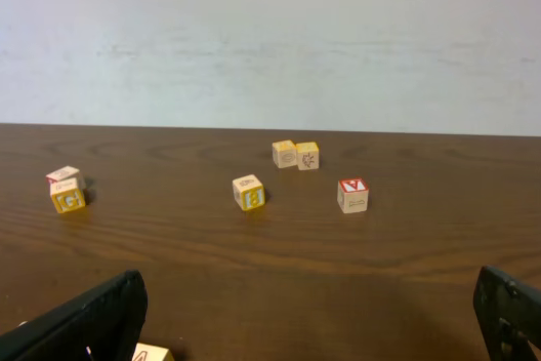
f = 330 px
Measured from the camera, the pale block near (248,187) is 39 centimetres away.
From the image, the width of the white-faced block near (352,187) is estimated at 4 centimetres.
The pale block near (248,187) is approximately 4 centimetres in width.
